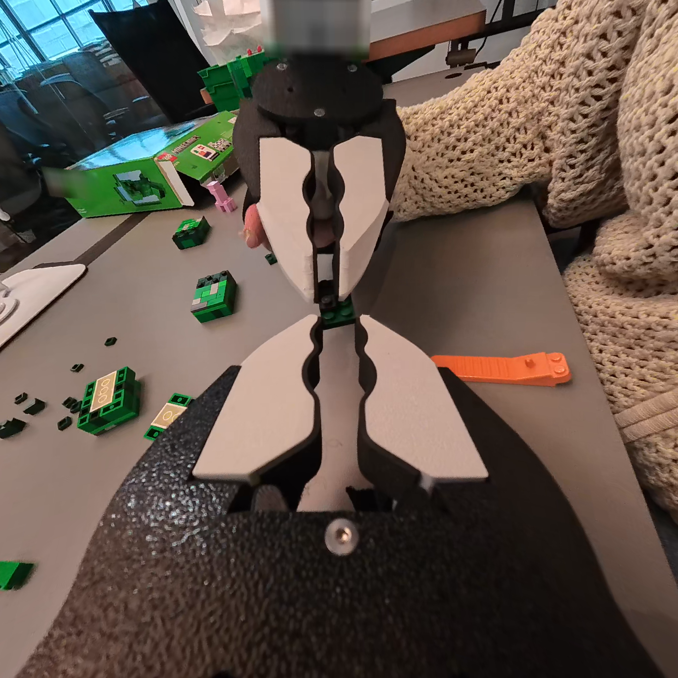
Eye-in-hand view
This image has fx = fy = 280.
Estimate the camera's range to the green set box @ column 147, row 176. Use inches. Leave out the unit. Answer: 17.3
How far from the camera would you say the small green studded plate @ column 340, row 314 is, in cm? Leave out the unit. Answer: 13.5
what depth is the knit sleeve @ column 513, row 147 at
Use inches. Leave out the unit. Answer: 9.5
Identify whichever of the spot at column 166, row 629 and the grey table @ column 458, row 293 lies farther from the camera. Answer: grey table @ column 458, row 293
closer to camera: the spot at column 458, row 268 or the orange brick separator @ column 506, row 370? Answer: orange brick separator @ column 506, row 370
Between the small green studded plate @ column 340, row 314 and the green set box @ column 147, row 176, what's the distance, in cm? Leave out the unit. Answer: 49.0
